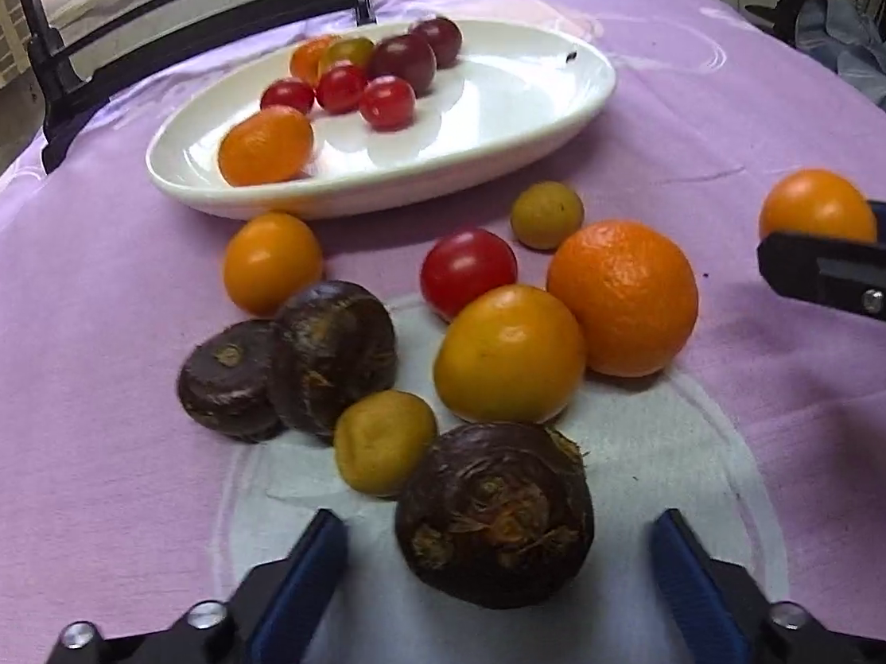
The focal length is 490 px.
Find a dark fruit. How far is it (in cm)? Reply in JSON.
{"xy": [496, 527], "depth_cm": 9.7}
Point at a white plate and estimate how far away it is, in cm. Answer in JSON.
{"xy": [523, 89], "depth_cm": 24.8}
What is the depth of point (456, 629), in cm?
10.8
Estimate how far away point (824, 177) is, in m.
0.11
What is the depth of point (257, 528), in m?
0.12
